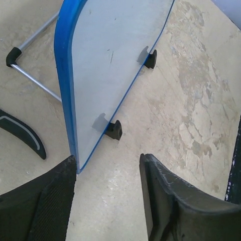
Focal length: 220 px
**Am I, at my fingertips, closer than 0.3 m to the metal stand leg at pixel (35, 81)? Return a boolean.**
true

